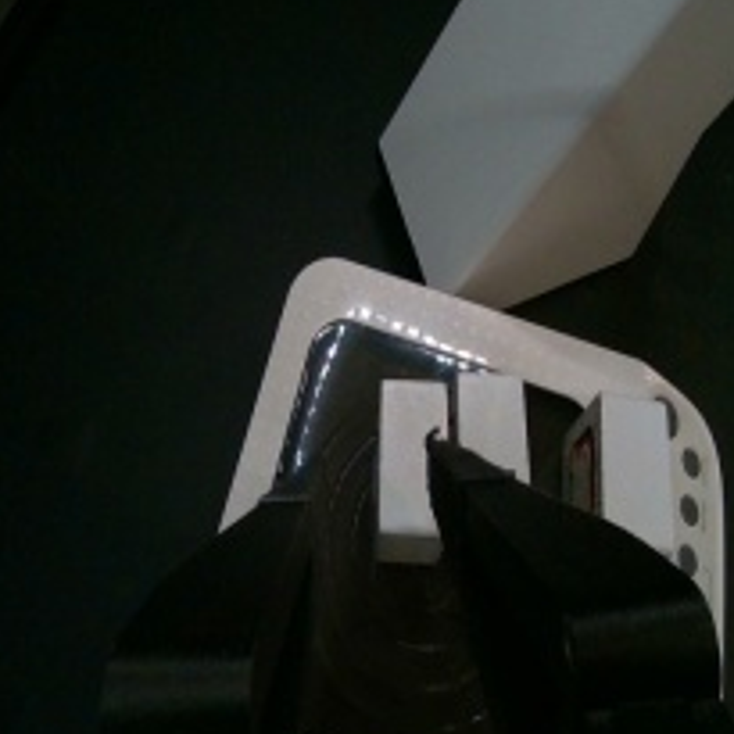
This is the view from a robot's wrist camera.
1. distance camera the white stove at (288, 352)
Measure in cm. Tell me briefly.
About 21.1 cm.
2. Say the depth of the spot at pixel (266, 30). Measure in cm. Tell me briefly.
About 27.9 cm.
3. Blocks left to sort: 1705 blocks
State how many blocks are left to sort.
There are 1705 blocks left to sort.
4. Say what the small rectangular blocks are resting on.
The small rectangular blocks are on the appliance with the dark glossy top.
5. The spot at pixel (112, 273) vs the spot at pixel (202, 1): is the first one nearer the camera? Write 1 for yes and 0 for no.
1
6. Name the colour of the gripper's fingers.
The gripper's fingers are black.
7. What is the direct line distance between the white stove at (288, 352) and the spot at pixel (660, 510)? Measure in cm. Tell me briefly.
About 13.3 cm.
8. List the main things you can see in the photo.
There are two gripper fingers, some small rectangular blocks, a white-framed appliance with a dark glossy top, and a large angular box-like object.
